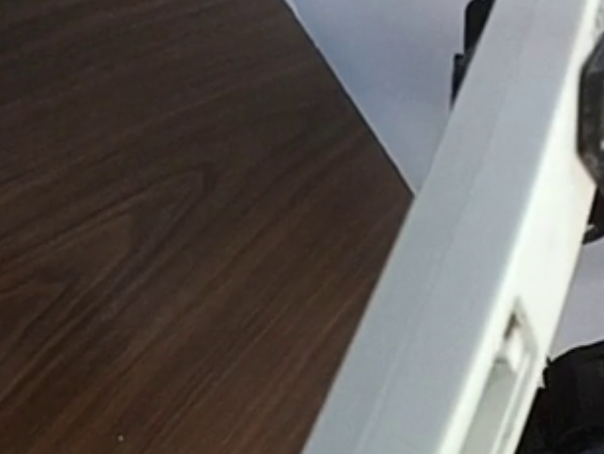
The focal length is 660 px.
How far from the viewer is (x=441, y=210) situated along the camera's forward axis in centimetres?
9.4

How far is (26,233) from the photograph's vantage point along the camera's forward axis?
12.38 inches

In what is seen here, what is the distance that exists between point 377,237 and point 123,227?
0.264 metres

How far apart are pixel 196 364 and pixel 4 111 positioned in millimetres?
175

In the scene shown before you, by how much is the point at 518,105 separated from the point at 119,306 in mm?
281

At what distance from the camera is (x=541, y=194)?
0.093 metres

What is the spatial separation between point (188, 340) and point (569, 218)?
289mm

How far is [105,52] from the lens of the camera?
1.349 ft

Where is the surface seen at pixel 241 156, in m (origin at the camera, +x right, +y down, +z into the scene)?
(-0.043, -0.050, 0.475)

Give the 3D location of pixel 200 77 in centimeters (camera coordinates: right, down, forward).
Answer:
(-7.5, -10.9, 47.7)

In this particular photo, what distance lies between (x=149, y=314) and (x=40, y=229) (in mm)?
75

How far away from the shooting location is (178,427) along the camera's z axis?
335mm

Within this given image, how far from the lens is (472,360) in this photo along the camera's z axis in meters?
0.081

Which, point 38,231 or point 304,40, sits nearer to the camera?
point 38,231

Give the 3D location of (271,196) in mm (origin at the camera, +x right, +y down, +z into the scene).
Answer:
(-22, -22, 480)

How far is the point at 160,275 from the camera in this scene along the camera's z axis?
37.2cm

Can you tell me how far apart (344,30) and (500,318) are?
2.081ft

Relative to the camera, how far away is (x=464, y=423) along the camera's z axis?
0.081m

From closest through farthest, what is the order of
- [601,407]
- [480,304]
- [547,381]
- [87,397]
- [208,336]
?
[480,304] < [87,397] < [208,336] < [601,407] < [547,381]

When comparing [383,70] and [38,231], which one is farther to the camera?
[383,70]

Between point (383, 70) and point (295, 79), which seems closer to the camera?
point (295, 79)

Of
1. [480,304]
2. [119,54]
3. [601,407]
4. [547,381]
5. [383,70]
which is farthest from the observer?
[383,70]

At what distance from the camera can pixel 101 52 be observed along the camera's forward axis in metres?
0.408
